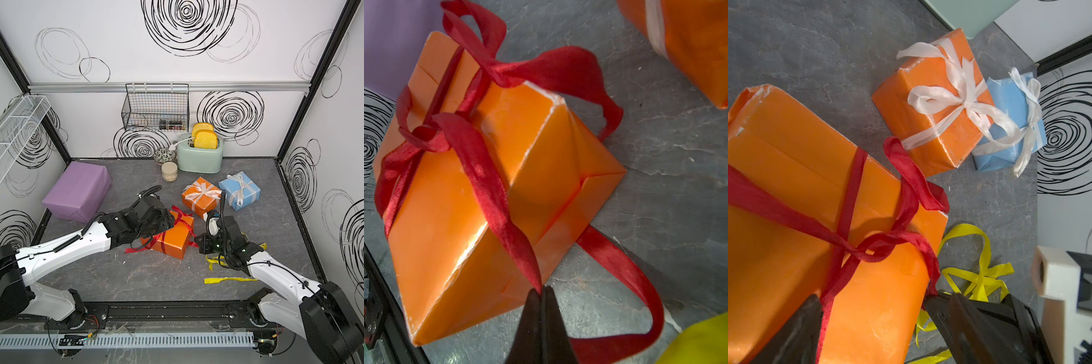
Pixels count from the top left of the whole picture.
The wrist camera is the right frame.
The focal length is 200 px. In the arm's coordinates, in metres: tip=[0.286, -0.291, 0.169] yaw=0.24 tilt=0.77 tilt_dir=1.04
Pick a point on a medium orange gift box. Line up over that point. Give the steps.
Medium orange gift box: at (753, 252)
Going straight down, the gripper lands at: (846, 271)
Gap right in the picture ≈ -0.052 m
Gap up in the picture ≈ 0.017 m
Picture right, in the arm's axes = (cos(yaw), sin(yaw)) = (cos(0.24), sin(0.24)) = (0.971, 0.238)
Picture up, in the arm's axes = (-sin(yaw), cos(yaw)) = (-0.238, 0.971)
Move = gap right × picture right + gap up × picture up = -0.052 × (0.971, 0.238) + 0.017 × (-0.238, 0.971) = (-0.055, 0.004) m
Target = tip + move = (0.286, -0.291) + (-0.055, 0.004) = (0.231, -0.287) m
Distance to move = √((-0.055)² + 0.004²) = 0.055 m
Lined up before moving (within 0.02 m)? 0.055 ≥ 0.02, so no
